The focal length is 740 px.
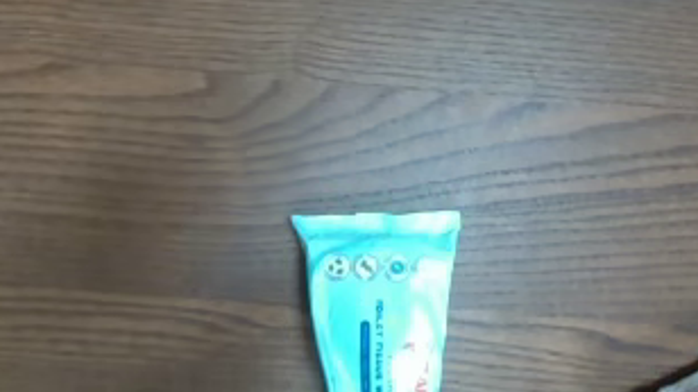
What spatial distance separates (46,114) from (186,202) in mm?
90

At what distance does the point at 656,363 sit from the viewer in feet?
1.352

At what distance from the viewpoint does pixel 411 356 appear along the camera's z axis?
0.366 meters

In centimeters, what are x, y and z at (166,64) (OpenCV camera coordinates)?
(-10.0, -7.1, 40.1)

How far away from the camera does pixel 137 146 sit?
397 millimetres

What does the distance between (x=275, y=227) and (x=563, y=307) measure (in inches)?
6.49

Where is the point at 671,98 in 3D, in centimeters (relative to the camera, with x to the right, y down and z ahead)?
(18.1, -5.4, 42.2)

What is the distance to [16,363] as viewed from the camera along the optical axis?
0.385 meters

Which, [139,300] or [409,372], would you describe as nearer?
[409,372]

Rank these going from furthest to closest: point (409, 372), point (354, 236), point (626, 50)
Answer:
point (626, 50), point (354, 236), point (409, 372)

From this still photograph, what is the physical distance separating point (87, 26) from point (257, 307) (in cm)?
17.8

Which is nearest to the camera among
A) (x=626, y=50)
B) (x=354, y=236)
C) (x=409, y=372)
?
(x=409, y=372)

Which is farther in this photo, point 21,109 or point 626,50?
point 626,50

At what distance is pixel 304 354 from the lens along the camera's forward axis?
397 mm

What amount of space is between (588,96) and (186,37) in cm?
22.4

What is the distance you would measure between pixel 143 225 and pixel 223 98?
8.1 cm

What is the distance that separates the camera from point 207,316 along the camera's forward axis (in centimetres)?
39.5

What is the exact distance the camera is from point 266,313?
0.397m

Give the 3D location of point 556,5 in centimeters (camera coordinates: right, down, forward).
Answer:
(11.5, -10.6, 42.0)

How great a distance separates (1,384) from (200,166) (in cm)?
15.9

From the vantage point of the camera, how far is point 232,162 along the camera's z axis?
400mm

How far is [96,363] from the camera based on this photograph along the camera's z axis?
1.275ft
